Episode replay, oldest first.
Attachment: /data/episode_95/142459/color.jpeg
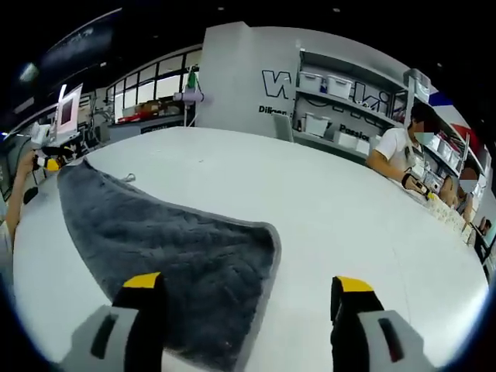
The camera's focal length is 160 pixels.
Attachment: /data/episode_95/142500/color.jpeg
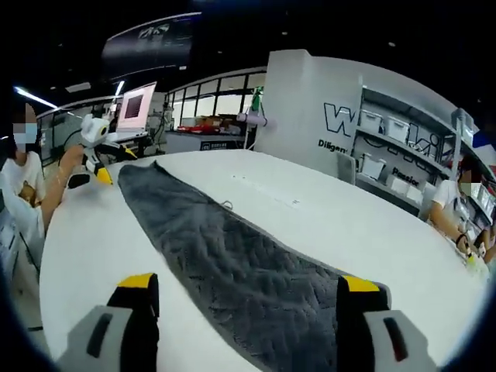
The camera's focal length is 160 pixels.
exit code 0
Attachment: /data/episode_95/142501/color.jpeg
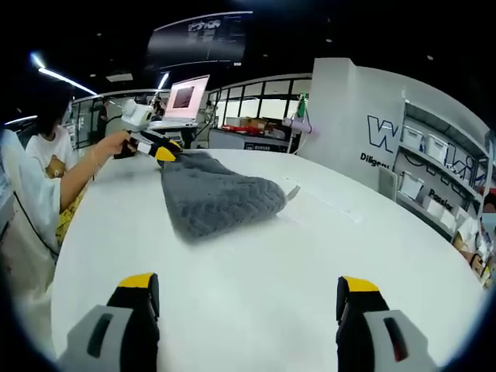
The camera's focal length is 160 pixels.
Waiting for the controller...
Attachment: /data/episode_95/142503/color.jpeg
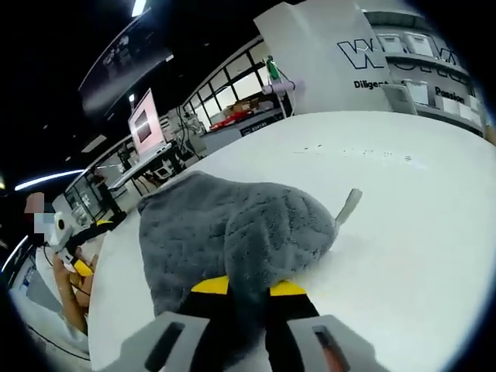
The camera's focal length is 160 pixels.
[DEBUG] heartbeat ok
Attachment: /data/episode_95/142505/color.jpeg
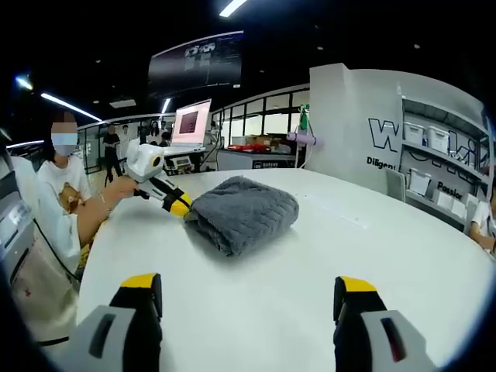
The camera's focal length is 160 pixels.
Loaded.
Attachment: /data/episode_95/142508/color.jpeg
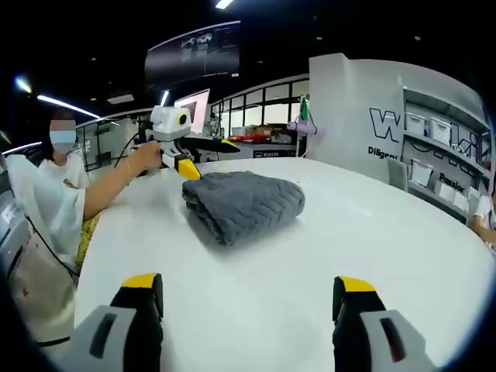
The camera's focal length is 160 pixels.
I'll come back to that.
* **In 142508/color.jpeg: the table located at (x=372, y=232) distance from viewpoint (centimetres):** 26.3
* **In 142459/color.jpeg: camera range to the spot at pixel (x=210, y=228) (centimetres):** 18.8
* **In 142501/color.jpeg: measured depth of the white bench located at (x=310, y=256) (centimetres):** 21.9
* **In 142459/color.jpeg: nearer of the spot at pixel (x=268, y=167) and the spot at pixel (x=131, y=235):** spot at pixel (x=131, y=235)
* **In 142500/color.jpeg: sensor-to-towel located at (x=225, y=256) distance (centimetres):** 20.2
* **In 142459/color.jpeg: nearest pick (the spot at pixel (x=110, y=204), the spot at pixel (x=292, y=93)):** spot at pixel (x=110, y=204)
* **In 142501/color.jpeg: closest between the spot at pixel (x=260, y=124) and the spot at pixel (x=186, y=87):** spot at pixel (x=186, y=87)
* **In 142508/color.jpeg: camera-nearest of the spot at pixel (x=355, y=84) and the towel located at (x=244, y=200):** towel located at (x=244, y=200)
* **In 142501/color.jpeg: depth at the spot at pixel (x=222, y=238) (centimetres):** 22.8
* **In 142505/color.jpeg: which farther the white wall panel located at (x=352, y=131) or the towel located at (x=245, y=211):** white wall panel
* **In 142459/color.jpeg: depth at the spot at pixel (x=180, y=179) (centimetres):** 33.3
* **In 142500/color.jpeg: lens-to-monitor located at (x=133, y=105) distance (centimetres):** 56.0
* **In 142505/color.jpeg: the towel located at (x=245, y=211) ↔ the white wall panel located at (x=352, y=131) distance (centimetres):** 265.1
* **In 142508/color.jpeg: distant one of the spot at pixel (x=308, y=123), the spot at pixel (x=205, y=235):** spot at pixel (x=308, y=123)
